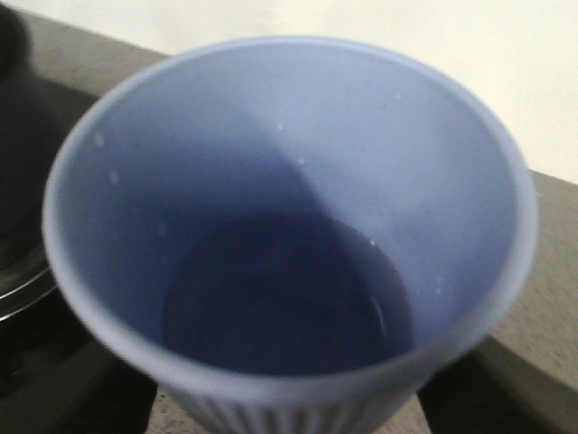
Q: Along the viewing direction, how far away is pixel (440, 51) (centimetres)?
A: Around 38.0 cm
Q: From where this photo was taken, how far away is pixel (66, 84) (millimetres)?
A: Around 456 mm
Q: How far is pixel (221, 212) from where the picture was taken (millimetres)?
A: Around 135 mm
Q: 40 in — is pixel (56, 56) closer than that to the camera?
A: Yep
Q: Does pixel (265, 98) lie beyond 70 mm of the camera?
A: Yep
